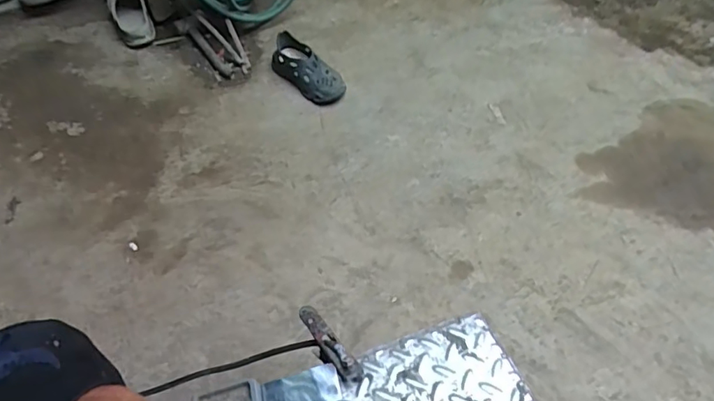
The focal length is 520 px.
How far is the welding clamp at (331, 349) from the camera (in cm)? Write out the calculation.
Opposite edges: (299, 309), (359, 382)
Real span parallel to the image plane ~ 11.9 cm
Span in the image = sqrt((359 - 299)**2 + (382 - 309)**2) = 94 px
Depth = focal length * real span / span in the image = 520 * 11.9 / 94 = 65.8 cm
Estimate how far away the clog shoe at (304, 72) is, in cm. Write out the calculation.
Opposite edges: (276, 37), (344, 94)
Real span parallel to the image plane ~ 24.2 cm
Span in the image = sqrt((344 - 276)**2 + (94 - 37)**2) = 89 px
Depth = focal length * real span / span in the image = 520 * 24.2 / 89 = 141.4 cm
